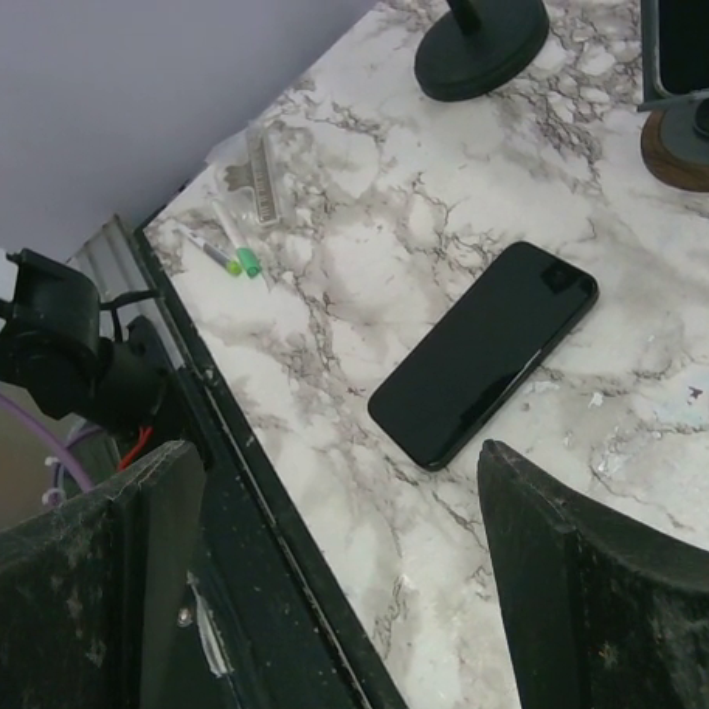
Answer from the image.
If you swept your gaze across the photo from one side edge to the other, which edge, left or right, should you start from to reach the black phone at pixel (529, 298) as early as possible? Answer in JSON.

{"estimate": "right"}

Stitching this image onto the left end of a panorama, would the black phone sit nearer the stitch line than the far edge? Answer in JSON.

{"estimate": "yes"}

